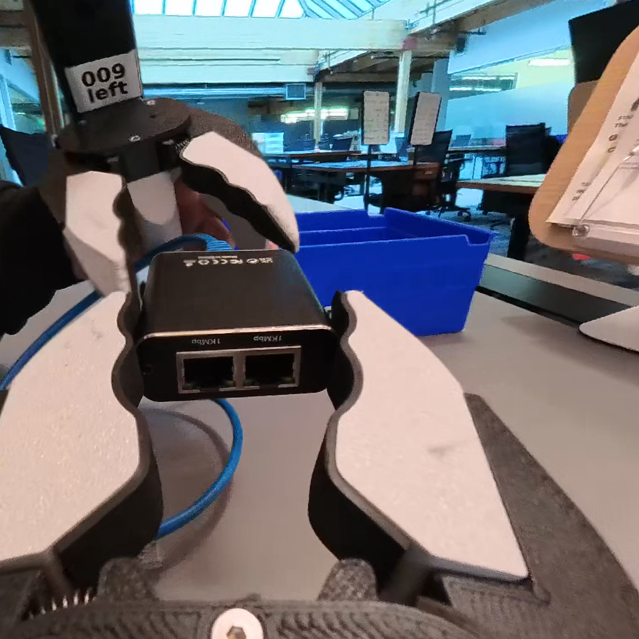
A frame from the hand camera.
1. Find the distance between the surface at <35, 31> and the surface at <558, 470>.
Around 567.8 cm.
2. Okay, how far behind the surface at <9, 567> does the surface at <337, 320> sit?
The gap is 7.1 cm.
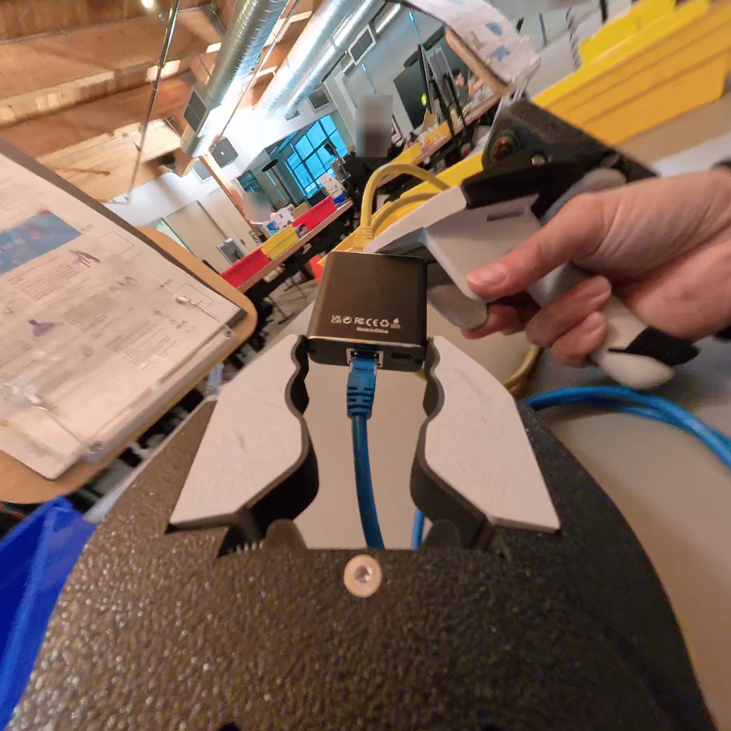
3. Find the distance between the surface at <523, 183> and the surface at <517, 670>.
Around 17.6 cm.
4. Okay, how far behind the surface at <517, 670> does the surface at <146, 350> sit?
The gap is 34.7 cm.
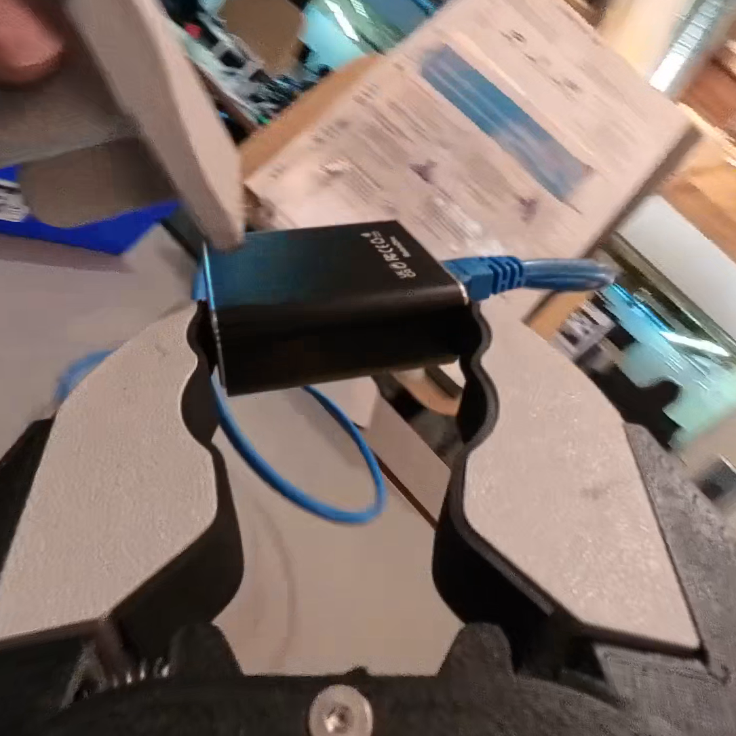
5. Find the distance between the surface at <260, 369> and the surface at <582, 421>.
Around 6.4 cm.
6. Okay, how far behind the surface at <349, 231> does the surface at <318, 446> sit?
The gap is 34.3 cm.
